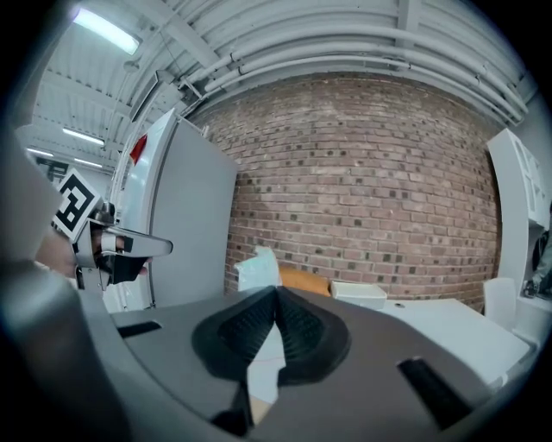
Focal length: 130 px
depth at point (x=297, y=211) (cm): 78
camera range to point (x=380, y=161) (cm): 62
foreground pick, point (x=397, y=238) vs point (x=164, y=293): point (x=164, y=293)
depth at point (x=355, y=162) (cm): 68
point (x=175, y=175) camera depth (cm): 47
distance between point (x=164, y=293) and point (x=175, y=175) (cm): 53
